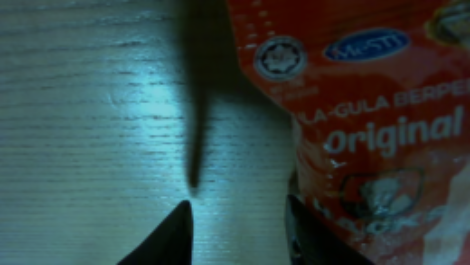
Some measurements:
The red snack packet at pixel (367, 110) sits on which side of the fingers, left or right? right
